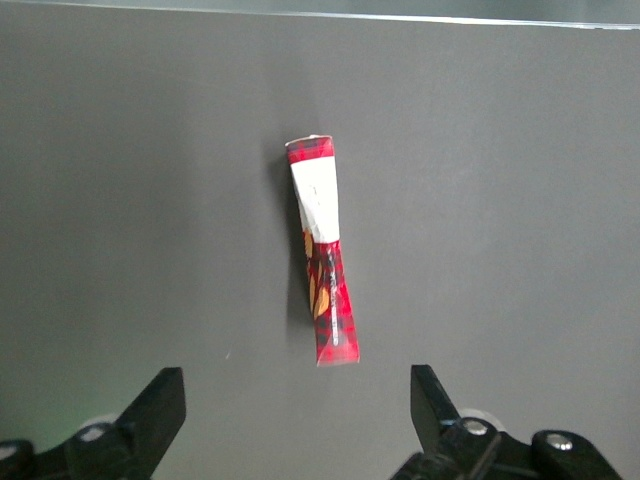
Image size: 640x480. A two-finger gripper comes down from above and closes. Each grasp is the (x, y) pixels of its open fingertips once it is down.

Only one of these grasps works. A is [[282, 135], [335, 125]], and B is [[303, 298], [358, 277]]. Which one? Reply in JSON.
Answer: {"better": "B", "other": "slips"}

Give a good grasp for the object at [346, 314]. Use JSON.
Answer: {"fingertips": [[300, 256], [351, 249]]}

